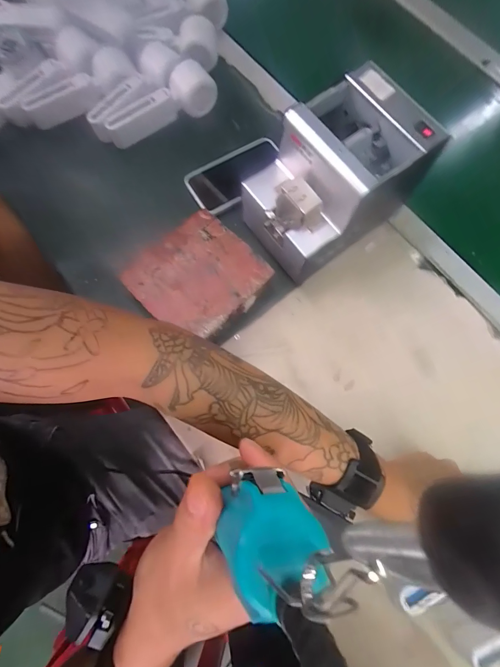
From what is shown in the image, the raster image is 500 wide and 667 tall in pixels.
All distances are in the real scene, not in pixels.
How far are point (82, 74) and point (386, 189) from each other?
1.410 feet

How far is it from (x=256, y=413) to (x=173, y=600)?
0.13 m

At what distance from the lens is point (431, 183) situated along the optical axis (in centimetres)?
43.8

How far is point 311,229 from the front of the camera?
0.40 metres

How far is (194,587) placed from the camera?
7.02 inches

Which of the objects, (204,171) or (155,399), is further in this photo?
(204,171)

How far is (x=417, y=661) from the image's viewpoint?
34.1 centimetres

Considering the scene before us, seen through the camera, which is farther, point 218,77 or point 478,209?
point 218,77

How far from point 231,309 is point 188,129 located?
0.29 metres

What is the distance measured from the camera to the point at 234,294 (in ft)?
1.31

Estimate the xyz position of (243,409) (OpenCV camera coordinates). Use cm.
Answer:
(-0.5, 6.1, 26.5)

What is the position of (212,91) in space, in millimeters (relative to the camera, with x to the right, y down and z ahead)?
(-54, -345, 475)

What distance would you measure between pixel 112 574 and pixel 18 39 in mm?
647

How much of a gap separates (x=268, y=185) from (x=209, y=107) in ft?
0.62

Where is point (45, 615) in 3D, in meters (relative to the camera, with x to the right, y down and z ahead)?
(-0.567, 0.784, 0.927)

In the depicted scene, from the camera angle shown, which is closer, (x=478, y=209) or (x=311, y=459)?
(x=311, y=459)

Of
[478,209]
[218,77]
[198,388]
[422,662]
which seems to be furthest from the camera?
[218,77]

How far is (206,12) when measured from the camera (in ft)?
1.60

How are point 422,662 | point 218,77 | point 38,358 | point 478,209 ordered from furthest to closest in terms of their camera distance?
point 218,77
point 478,209
point 422,662
point 38,358

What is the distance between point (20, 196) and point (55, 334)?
46.8 cm

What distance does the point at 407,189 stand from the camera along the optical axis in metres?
0.39

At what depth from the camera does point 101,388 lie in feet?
0.82

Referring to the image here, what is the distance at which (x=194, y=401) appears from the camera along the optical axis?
25.6 centimetres
